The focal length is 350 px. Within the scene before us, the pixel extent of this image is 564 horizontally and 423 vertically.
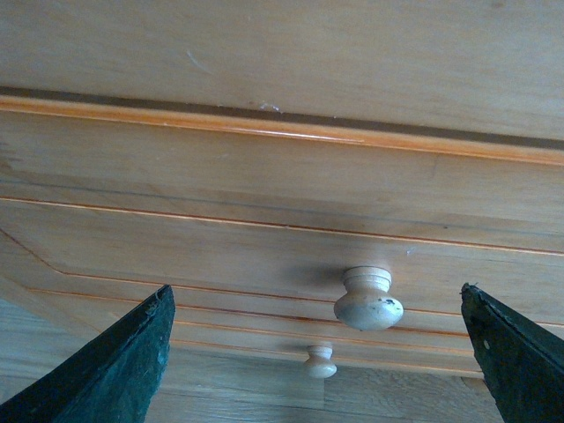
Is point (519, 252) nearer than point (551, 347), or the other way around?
point (551, 347)

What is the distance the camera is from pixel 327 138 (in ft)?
0.23

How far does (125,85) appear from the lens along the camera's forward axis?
0.07 meters

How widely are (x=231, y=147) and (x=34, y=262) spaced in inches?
5.02

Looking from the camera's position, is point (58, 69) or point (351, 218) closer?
point (58, 69)

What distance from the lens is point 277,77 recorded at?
0.208ft

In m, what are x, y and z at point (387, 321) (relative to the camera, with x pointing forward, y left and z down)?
(0.118, -0.035, 0.035)

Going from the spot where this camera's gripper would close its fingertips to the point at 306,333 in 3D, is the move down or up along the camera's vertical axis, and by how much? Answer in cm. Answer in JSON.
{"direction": "down", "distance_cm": 5.0}

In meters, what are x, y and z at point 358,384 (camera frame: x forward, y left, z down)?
(0.406, -0.088, 0.196)

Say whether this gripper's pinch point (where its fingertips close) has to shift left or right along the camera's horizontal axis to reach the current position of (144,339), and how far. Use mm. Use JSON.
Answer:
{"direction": "left", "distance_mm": 40}

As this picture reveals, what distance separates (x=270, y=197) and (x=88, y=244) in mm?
79

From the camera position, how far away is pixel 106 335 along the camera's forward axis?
0.08 meters

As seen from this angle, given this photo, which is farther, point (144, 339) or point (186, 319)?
point (186, 319)

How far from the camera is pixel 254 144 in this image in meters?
0.07

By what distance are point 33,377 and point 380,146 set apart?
0.49 m

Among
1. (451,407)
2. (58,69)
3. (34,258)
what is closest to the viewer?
(58,69)

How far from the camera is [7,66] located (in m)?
0.07

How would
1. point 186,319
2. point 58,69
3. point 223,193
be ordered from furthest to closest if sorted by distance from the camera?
point 186,319 > point 223,193 > point 58,69

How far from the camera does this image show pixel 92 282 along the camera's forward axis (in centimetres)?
16.7

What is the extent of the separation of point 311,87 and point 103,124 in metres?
0.04

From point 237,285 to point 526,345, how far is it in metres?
0.10

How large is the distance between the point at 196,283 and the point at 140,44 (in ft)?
0.36

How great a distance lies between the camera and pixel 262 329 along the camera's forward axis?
0.710 feet

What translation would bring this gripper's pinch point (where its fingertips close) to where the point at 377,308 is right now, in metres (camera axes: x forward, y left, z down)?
(0.016, -0.024, 0.008)

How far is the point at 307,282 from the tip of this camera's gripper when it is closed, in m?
0.04

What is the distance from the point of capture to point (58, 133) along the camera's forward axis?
7.6 centimetres

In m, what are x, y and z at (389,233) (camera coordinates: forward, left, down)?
(0.100, -0.031, 0.005)
